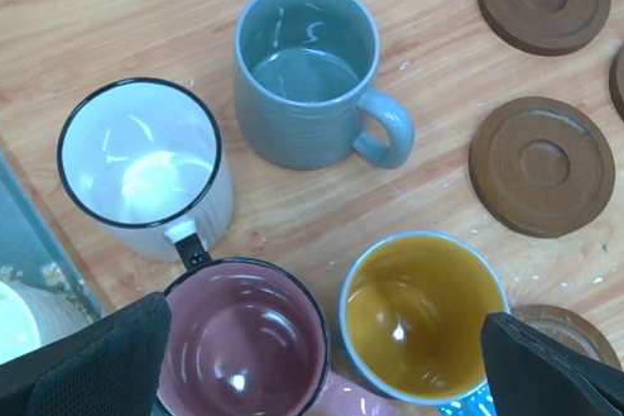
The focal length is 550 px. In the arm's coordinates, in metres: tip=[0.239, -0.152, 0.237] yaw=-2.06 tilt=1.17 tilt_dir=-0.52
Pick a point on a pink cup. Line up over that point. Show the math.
Pink cup: pixel (246, 374)
Spot straight below the gripper: (310, 359)
Offset right in the picture ≈ -0.040 m
Offset up in the picture ≈ -0.002 m
Picture right, in the arm's axes = (cos(yaw), sin(yaw)) = (cos(-2.06), sin(-2.06)) = (-0.470, -0.883)
Picture up, in the arm's axes = (-sin(yaw), cos(yaw)) = (0.883, -0.470)
Move = offset right × picture right + offset up × picture up = -0.040 × (-0.470, -0.883) + (-0.002) × (0.883, -0.470) = (0.017, 0.036) m
New position = tip + move = (0.239, -0.152) + (0.017, 0.036) = (0.256, -0.116) m
Length of the move = √(0.017² + 0.036²) = 0.040 m
Lined up before moving (within 0.02 m)? 0.040 ≥ 0.02, so no
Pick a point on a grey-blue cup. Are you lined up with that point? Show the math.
Grey-blue cup: pixel (306, 36)
Spot straight below the gripper: (310, 359)
Offset right in the picture ≈ -0.008 m
Offset up in the picture ≈ 0.236 m
Picture right, in the arm's axes = (cos(yaw), sin(yaw)) = (cos(-2.06), sin(-2.06)) = (-0.470, -0.883)
Picture up, in the arm's axes = (-sin(yaw), cos(yaw)) = (0.883, -0.470)
Move = offset right × picture right + offset up × picture up = -0.008 × (-0.470, -0.883) + 0.236 × (0.883, -0.470) = (0.212, -0.104) m
New position = tip + move = (0.239, -0.152) + (0.212, -0.104) = (0.451, -0.256) m
Length of the move = √(0.212² + (-0.104)²) = 0.236 m
Lined up (within 0.02 m)? 0.236 ≥ 0.02, so no
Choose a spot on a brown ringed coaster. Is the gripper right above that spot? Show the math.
Brown ringed coaster: pixel (541, 156)
Spot straight below the gripper: (310, 359)
Offset right in the picture ≈ 0.172 m
Offset up in the picture ≈ 0.162 m
Picture right, in the arm's axes = (cos(yaw), sin(yaw)) = (cos(-2.06), sin(-2.06)) = (-0.470, -0.883)
Picture up, in the arm's axes = (-sin(yaw), cos(yaw)) = (0.883, -0.470)
Move = offset right × picture right + offset up × picture up = 0.172 × (-0.470, -0.883) + 0.162 × (0.883, -0.470) = (0.062, -0.228) m
New position = tip + move = (0.239, -0.152) + (0.062, -0.228) = (0.301, -0.380) m
Length of the move = √(0.062² + (-0.228)²) = 0.236 m
Lined up (within 0.02 m)? 0.236 ≥ 0.02, so no
